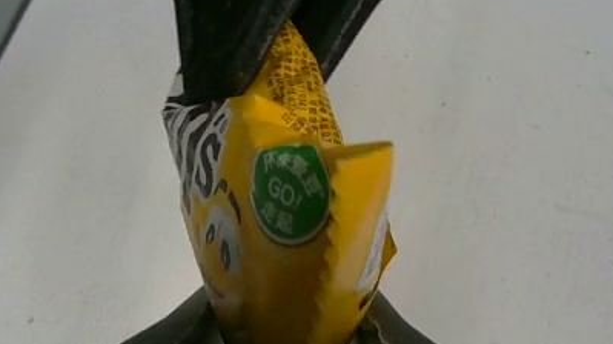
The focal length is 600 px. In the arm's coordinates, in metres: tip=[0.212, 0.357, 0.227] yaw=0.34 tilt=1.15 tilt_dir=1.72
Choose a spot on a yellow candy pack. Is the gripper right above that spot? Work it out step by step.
Yellow candy pack: at (283, 203)
Where the gripper would land: (291, 283)
Gap right in the picture ~ -0.021 m
Gap up in the picture ~ 0.006 m
Picture right, in the arm's axes = (cos(yaw), sin(yaw)) = (cos(0.34), sin(0.34)) = (0.943, 0.333)
Picture up, in the arm's axes = (-sin(yaw), cos(yaw)) = (-0.333, 0.943)
Move = gap right * picture right + gap up * picture up = -0.021 * (0.943, 0.333) + 0.006 * (-0.333, 0.943) = (-0.022, -0.001) m
New position = tip + move = (0.212, 0.357) + (-0.022, -0.001) = (0.190, 0.356) m
Length of the move = sqrt((-0.022)**2 + (-0.001)**2) = 0.022 m
Lined up (within 0.02 m)? 0.022 >= 0.02, so no
